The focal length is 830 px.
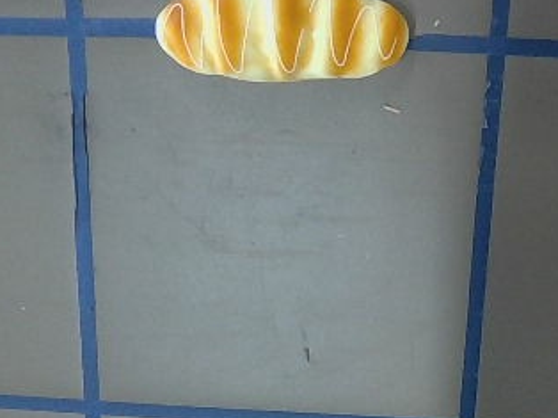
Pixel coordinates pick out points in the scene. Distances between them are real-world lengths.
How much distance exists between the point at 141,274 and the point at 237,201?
78 millimetres

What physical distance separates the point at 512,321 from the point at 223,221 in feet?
0.615

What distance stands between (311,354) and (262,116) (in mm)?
152

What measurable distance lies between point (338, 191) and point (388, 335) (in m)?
0.096

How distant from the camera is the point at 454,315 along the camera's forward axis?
0.503 metres

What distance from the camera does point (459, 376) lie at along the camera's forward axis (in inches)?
20.13

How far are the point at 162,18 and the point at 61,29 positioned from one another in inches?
2.74

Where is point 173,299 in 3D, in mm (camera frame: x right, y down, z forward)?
(-65, 57, 530)

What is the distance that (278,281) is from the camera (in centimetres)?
51.6

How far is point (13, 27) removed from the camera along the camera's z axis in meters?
0.506

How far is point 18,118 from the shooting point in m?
0.518

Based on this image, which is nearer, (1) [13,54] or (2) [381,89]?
(2) [381,89]

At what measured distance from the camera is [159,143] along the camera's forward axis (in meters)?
0.508

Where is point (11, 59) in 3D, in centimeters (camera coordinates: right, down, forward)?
(-15.3, -8.6, 51.1)

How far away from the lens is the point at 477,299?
49.8 centimetres

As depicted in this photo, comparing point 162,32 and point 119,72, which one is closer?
point 162,32

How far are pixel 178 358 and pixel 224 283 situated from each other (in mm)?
60

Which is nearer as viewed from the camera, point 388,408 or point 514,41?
point 514,41

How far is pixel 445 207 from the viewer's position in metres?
0.488

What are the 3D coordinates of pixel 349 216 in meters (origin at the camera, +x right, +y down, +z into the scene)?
(0.042, 0.004, 0.499)

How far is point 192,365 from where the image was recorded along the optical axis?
1.769 feet
